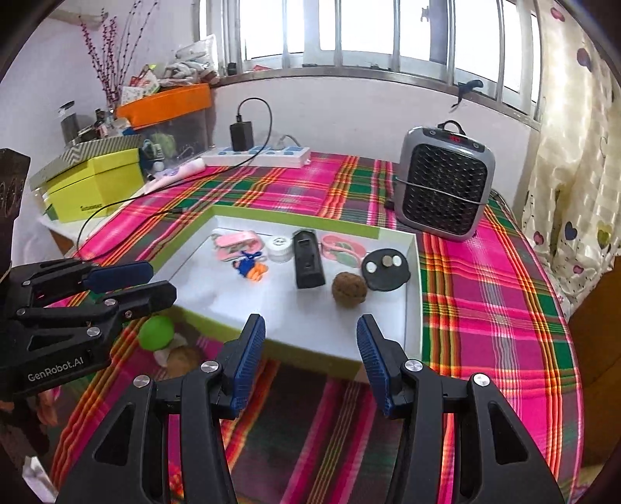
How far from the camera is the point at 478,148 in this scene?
0.625ft

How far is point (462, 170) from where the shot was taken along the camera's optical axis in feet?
0.683

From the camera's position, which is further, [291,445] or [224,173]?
[224,173]

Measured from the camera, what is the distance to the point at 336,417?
0.438ft

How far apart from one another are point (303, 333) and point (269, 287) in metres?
0.058

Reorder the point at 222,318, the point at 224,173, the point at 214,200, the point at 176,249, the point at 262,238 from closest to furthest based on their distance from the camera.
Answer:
the point at 222,318 → the point at 176,249 → the point at 262,238 → the point at 214,200 → the point at 224,173

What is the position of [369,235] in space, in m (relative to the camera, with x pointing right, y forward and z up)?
(0.062, 0.238, 0.025)

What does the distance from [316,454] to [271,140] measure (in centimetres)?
67.8

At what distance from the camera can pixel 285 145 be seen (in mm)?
489

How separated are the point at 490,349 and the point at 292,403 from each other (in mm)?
175

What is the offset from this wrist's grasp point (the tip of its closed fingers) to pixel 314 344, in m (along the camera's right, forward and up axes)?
(0.004, 0.047, -0.029)

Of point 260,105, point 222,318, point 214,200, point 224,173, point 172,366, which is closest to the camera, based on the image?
point 172,366

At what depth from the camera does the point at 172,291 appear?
0.133 m

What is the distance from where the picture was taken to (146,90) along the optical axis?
37.1 cm

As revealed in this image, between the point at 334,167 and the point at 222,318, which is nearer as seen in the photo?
the point at 222,318

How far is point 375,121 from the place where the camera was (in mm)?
498

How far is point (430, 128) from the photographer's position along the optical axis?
0.705 ft

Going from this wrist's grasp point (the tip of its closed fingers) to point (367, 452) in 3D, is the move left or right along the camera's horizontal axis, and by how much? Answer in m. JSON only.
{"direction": "right", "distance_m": 0.037}

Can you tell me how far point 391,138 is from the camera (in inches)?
20.09

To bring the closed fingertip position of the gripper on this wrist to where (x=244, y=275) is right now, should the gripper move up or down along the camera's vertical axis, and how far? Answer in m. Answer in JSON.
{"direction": "up", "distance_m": 0.022}

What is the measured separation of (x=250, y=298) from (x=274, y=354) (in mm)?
70

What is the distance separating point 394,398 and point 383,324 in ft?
0.406

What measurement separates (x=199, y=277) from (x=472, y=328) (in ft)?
0.893

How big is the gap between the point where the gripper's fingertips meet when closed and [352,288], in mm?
67

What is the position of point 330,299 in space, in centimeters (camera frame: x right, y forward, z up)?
(1.9, 20.9, -3.4)

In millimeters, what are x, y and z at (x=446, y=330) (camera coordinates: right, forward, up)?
(121, 178, -62)
